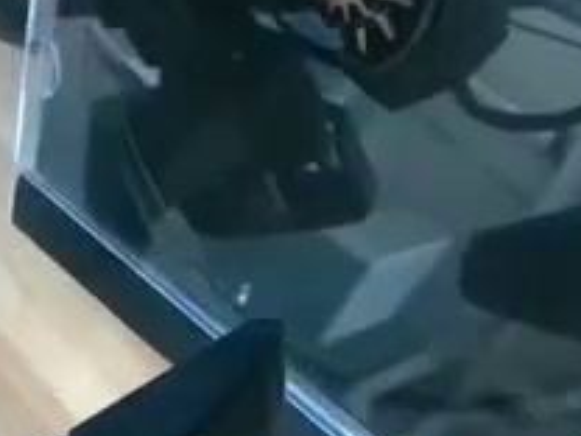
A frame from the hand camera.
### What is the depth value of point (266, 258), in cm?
approximately 13.7 centimeters

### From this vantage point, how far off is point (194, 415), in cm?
approximately 8.0 centimeters

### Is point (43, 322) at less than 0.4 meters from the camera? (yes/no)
yes

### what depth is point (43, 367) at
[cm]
approximately 19.5 centimeters

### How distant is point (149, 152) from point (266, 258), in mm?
approximately 28 millimeters

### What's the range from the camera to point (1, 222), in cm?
approximately 19.4 centimeters

